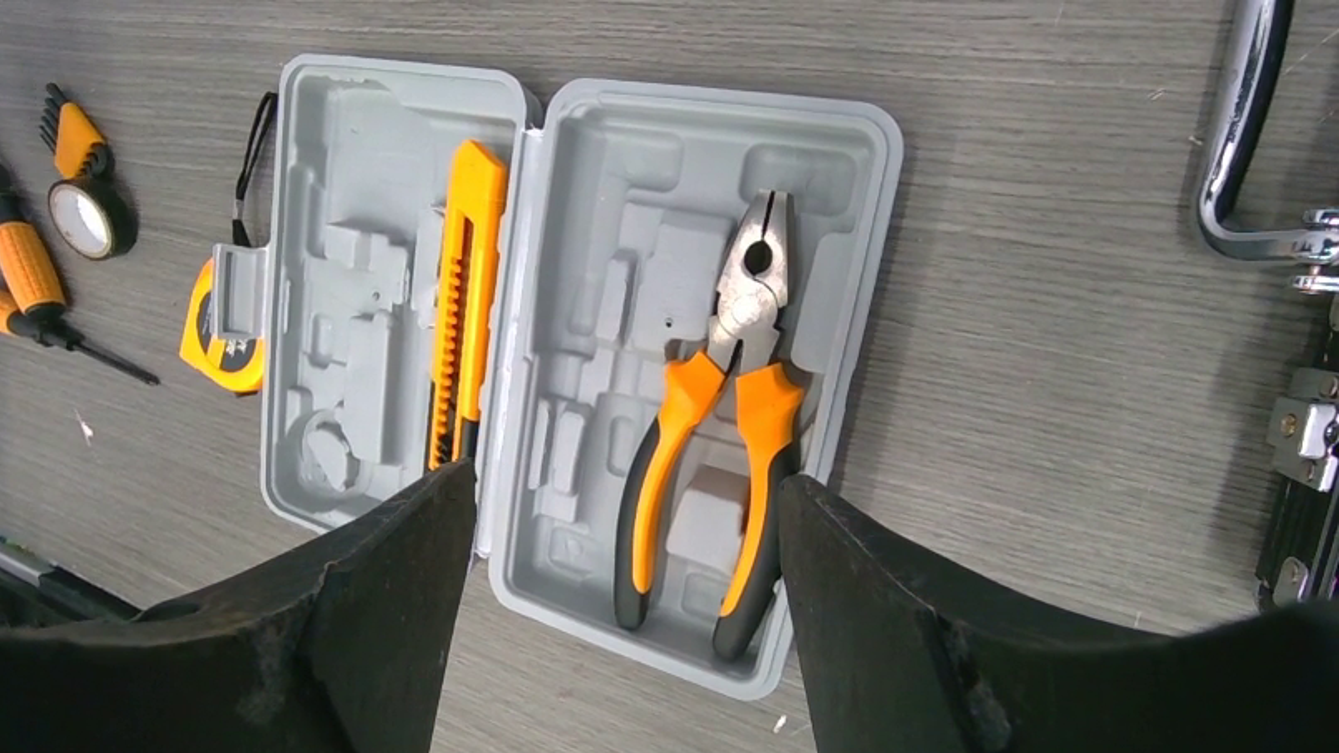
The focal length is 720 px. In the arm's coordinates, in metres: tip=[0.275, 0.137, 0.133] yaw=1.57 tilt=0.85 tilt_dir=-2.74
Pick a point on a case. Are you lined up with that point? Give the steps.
Case: at (642, 170)
Spot straight below the gripper: (749, 421)
Error right in the picture ≈ -0.045 m
Error up in the picture ≈ 0.087 m
Picture right, in the arm's axes = (cos(yaw), sin(yaw)) = (cos(1.57), sin(1.57)) = (0.001, 1.000)
Picture up, in the arm's axes = (-sin(yaw), cos(yaw)) = (-1.000, 0.001)
Move = error right × picture right + error up × picture up = -0.045 × (0.001, 1.000) + 0.087 × (-1.000, 0.001) = (-0.087, -0.045) m
Target = tip + move = (0.275, 0.137) + (-0.087, -0.045) = (0.188, 0.092) m
Distance to move = √((-0.087)² + (-0.045)²) = 0.098 m
Lined up (within 0.02 m)? 0.098 ≥ 0.02, so no
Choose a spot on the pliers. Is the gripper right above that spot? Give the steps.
Pliers: at (755, 281)
Spot straight below the gripper: (749, 421)
Error right in the picture ≈ 0.001 m
Error up in the picture ≈ 0.046 m
Picture right, in the arm's axes = (cos(yaw), sin(yaw)) = (cos(1.57), sin(1.57)) = (0.001, 1.000)
Picture up, in the arm's axes = (-sin(yaw), cos(yaw)) = (-1.000, 0.001)
Move = error right × picture right + error up × picture up = 0.001 × (0.001, 1.000) + 0.046 × (-1.000, 0.001) = (-0.046, 0.001) m
Target = tip + move = (0.275, 0.137) + (-0.046, 0.001) = (0.229, 0.138) m
Distance to move = √((-0.046)² + 0.001²) = 0.046 m
Lined up (within 0.02 m)? 0.046 ≥ 0.02, so no
